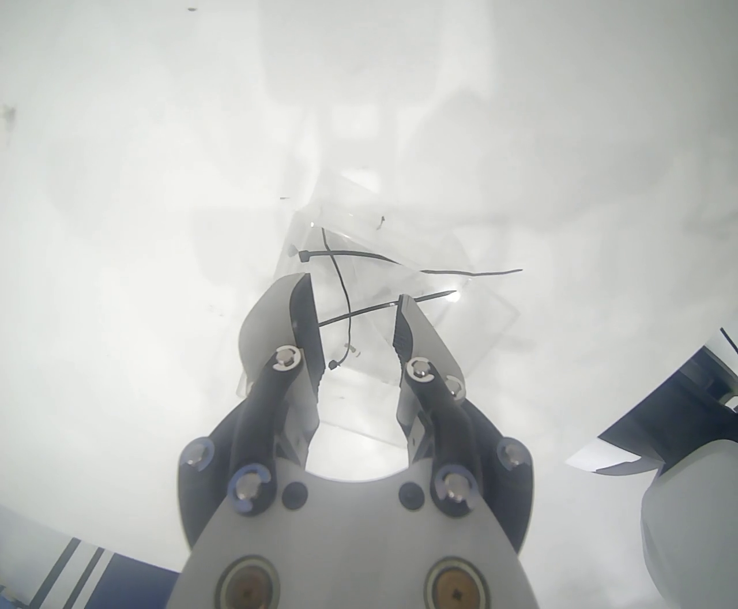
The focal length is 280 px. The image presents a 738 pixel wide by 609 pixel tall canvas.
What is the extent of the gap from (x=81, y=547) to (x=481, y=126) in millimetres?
1924

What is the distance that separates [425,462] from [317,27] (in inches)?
5.98

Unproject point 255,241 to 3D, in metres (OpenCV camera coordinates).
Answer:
(-0.052, -0.032, 0.139)

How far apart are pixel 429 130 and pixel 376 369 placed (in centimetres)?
13.2

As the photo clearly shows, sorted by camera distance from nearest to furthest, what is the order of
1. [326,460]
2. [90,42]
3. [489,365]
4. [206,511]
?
[206,511] → [90,42] → [489,365] → [326,460]

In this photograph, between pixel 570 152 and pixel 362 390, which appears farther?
pixel 362 390

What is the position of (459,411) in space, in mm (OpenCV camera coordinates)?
(29, 31, 78)

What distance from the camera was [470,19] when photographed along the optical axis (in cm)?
9.6

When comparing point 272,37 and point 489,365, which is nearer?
point 272,37

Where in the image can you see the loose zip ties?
(360, 254)

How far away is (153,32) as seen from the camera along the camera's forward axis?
0.099 meters

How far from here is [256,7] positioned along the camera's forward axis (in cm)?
9.6

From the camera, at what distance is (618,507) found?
1.378 m

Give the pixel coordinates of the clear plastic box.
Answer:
[487,314]

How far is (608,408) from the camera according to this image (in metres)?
0.190

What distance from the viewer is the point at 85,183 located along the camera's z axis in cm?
12.8

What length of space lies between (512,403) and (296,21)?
238 millimetres

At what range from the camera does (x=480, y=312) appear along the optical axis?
0.508 feet

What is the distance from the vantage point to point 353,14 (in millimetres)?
97
